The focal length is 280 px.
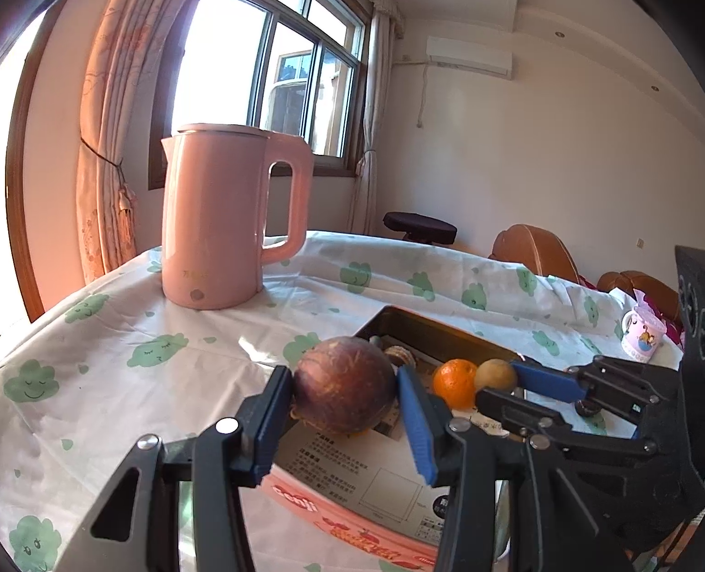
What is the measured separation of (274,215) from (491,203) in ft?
6.08

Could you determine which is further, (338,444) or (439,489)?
(338,444)

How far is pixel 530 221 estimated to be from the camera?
82.21 inches

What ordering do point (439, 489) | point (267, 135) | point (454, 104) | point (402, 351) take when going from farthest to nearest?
point (454, 104) → point (267, 135) → point (402, 351) → point (439, 489)

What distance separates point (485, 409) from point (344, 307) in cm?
23.4

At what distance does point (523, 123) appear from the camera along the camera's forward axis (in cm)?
182.0

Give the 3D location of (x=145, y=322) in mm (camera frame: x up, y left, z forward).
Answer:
(-38, 235, 251)

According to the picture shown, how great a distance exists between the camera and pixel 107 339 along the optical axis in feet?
0.66

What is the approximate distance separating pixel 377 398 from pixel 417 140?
2636 mm

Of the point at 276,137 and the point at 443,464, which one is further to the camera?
the point at 276,137

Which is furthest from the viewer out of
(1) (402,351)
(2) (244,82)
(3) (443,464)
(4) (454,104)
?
(4) (454,104)

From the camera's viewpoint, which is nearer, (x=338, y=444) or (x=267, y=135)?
(x=338, y=444)

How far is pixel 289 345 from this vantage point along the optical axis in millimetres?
264

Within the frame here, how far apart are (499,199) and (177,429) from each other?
2614 mm

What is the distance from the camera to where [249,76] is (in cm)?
106.6

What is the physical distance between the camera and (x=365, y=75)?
1.89 m

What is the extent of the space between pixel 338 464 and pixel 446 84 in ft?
9.28

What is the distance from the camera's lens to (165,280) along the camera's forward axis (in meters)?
0.29

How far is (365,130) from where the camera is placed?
2075 mm

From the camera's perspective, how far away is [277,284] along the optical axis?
1.255 ft

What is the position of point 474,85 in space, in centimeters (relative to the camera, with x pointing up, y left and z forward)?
(183.5, -111.9, 186.8)

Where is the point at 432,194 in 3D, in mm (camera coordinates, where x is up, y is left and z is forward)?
(843, -731, 2381)

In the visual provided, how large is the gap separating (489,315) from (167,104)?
115.4cm
